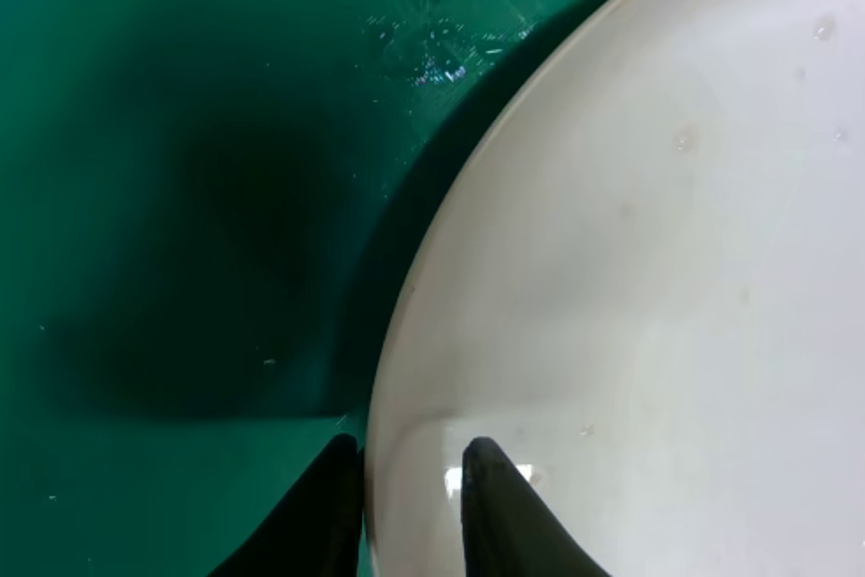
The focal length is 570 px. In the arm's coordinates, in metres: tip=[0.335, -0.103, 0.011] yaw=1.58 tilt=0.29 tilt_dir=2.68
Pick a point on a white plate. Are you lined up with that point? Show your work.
White plate: at (679, 312)
Where the gripper would land: (405, 446)
Offset right in the image ≈ 0.052 m
Offset up in the image ≈ 0.022 m
Image right, in the arm's axes = (cos(yaw), sin(yaw)) = (cos(1.58), sin(1.58)) = (-0.009, 1.000)
Image up, in the arm's axes = (-sin(yaw), cos(yaw)) = (-1.000, -0.009)
Move = offset right × image right + offset up × image up = 0.052 × (-0.009, 1.000) + 0.022 × (-1.000, -0.009) = (-0.022, 0.052) m
Target = tip + move = (0.335, -0.103) + (-0.022, 0.052) = (0.313, -0.051) m
Distance to move = √((-0.022)² + 0.052²) = 0.056 m
Lined up (within 0.02 m)? 0.056 ≥ 0.02, so no
